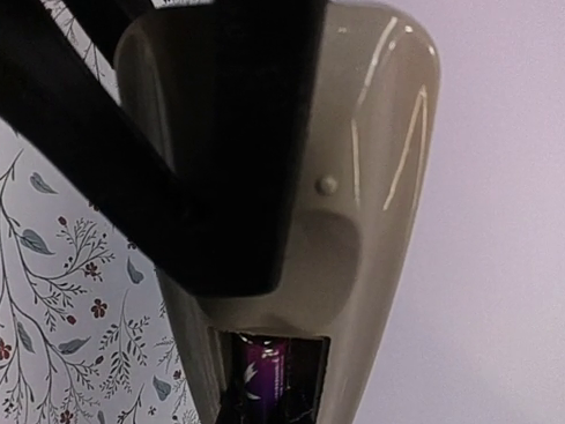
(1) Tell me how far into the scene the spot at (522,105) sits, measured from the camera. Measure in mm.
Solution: 527 mm
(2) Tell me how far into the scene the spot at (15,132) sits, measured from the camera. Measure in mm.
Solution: 243 mm
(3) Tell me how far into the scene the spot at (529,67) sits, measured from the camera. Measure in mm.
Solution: 520 mm
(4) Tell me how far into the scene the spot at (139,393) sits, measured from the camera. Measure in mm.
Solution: 345 mm
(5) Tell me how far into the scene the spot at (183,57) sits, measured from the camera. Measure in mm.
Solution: 47 mm
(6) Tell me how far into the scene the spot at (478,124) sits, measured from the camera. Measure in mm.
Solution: 564 mm
